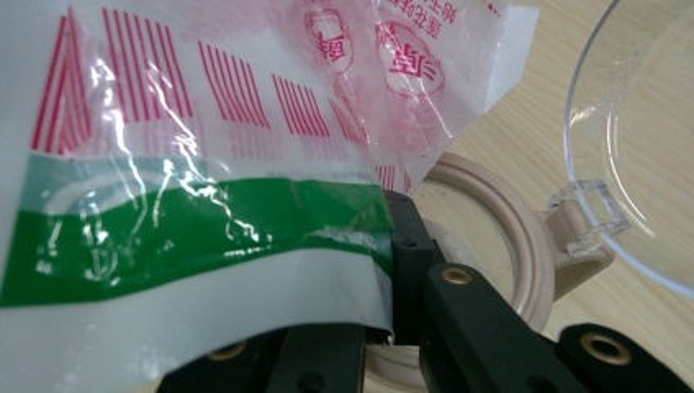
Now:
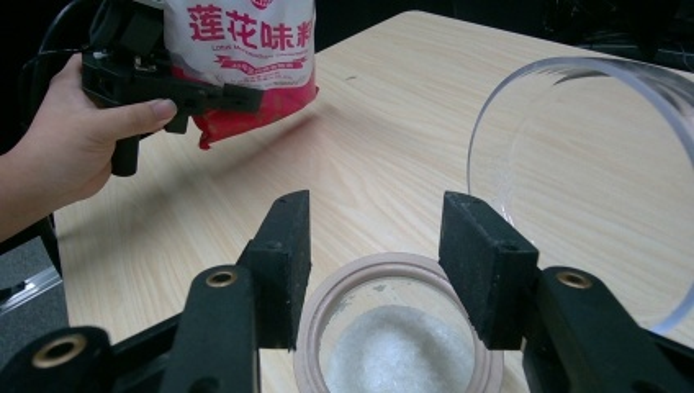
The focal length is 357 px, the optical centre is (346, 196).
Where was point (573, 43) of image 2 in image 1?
out of view
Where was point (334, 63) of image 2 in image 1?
out of view
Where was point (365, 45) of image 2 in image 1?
out of view
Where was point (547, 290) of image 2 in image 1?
on the gripper
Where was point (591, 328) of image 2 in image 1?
on the gripper
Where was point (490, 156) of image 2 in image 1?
[622, 41]
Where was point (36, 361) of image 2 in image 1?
on the gripper
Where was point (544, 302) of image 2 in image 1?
on the gripper
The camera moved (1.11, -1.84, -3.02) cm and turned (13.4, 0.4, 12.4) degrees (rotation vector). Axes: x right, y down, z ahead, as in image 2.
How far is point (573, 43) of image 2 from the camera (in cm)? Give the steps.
Match in image 1: out of view, so can't triangulate
Depth by eye ≈ 156.9 cm
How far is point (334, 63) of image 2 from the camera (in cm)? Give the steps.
Match in image 1: out of view, so can't triangulate
Depth by eye ≈ 51.7 cm
